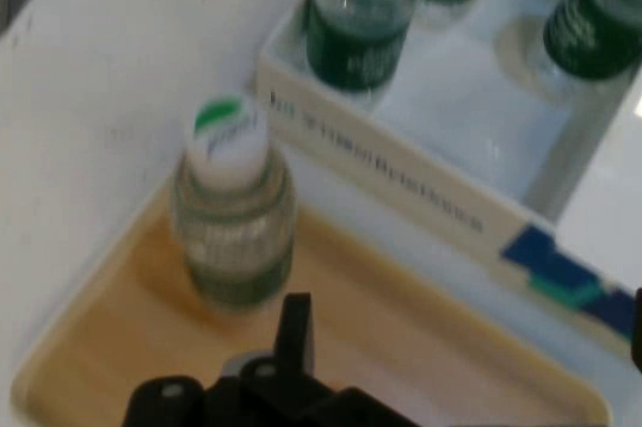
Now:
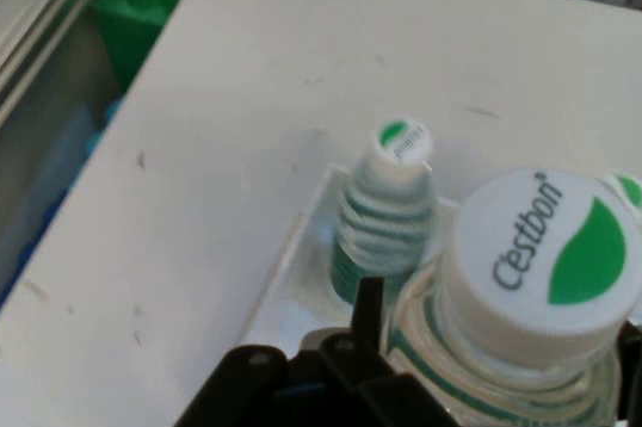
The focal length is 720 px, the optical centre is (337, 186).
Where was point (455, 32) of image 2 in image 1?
out of view
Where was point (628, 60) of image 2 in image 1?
out of view
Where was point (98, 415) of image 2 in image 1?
[157, 52]
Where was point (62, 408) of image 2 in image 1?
[125, 39]
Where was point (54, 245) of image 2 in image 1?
out of view
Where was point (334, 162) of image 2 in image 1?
out of view
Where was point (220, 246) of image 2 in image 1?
out of view
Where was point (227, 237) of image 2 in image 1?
out of view
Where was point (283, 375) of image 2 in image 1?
on the gripper
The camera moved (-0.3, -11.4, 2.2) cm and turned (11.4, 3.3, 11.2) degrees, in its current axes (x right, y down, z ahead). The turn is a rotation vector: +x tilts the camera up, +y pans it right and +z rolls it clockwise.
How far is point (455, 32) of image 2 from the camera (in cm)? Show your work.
Same point in image 1: out of view, so can't triangulate
Depth ~ 66.1 cm
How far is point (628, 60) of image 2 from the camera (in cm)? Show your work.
Same point in image 1: out of view, so can't triangulate
Depth ~ 65.0 cm
